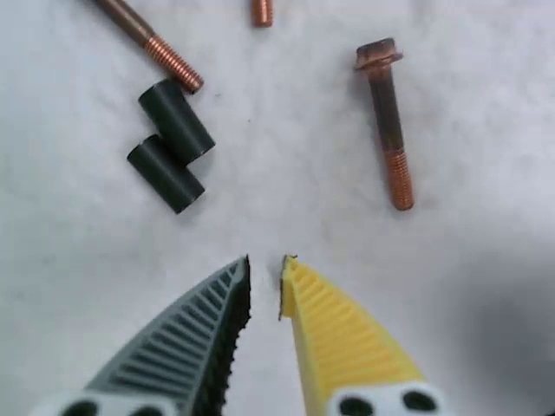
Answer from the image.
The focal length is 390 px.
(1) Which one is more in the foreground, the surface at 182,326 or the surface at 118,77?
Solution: surface at 182,326
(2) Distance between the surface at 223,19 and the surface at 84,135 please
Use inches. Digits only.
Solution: 3
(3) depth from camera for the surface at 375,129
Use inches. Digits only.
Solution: 7
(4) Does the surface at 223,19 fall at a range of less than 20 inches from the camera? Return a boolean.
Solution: true
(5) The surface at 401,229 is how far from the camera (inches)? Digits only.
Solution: 8
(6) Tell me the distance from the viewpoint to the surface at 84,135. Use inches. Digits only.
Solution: 7
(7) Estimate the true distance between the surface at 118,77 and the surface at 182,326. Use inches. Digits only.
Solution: 5
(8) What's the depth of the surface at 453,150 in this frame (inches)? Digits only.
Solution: 7
